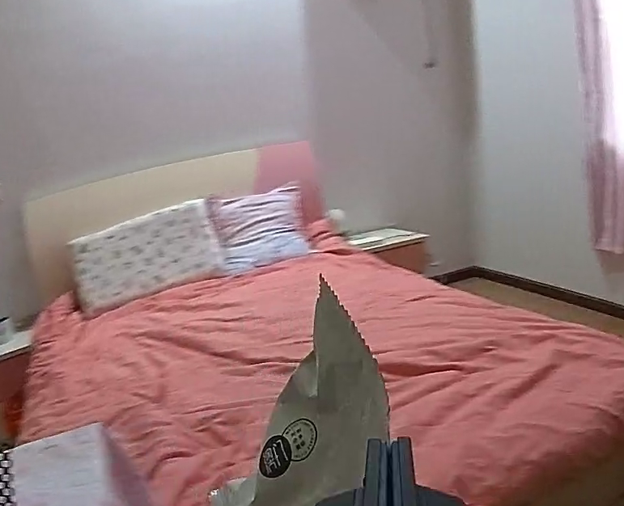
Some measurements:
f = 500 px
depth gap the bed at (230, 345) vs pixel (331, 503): 4 feet.
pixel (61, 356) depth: 5 feet.
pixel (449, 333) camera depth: 4 feet.
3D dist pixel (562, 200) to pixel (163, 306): 7 feet.
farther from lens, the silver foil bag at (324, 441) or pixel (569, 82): Pixel (569, 82).
